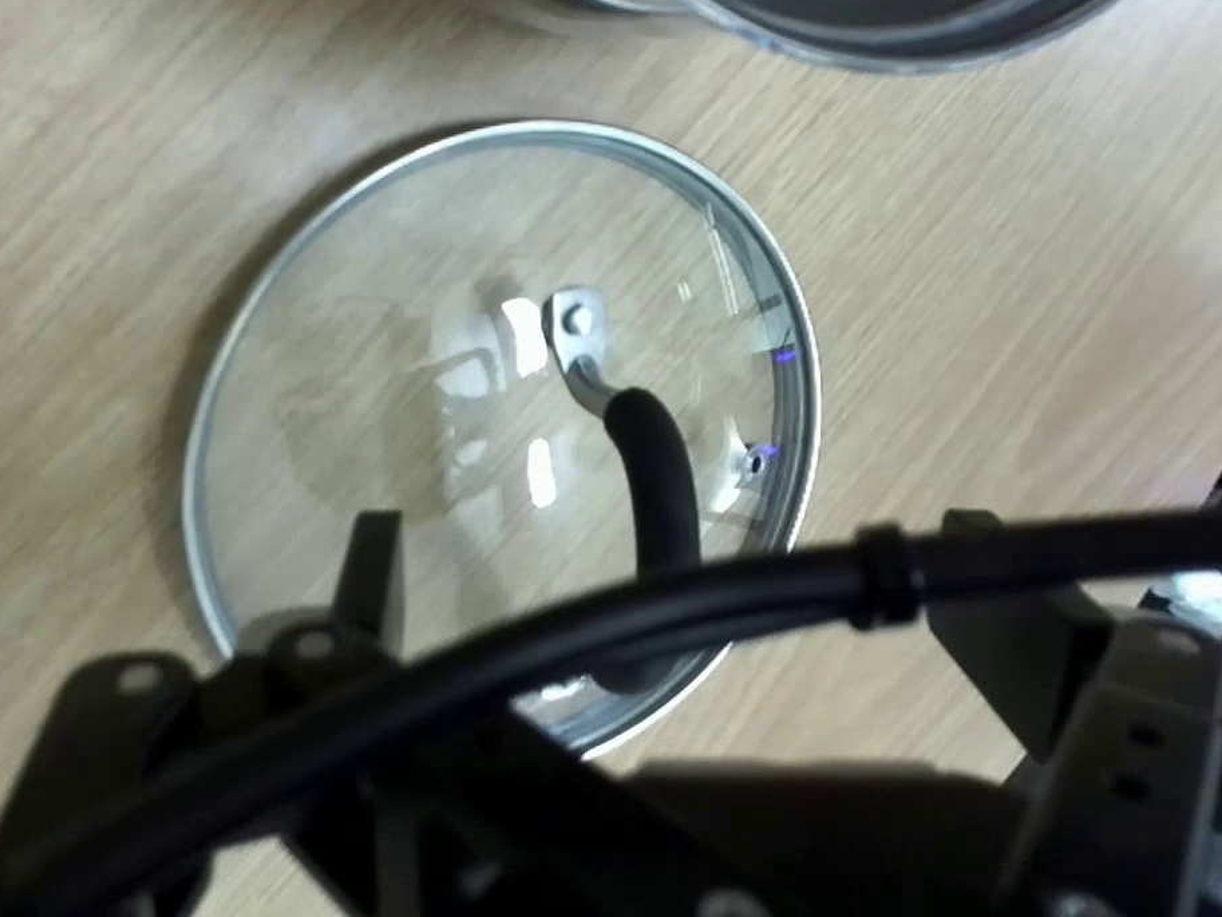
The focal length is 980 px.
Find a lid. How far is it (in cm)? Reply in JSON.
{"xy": [387, 399], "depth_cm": 23.1}
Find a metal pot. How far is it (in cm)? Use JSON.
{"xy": [869, 11], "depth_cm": 14.8}
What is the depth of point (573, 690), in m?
0.272
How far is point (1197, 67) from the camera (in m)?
0.305
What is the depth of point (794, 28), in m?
0.139
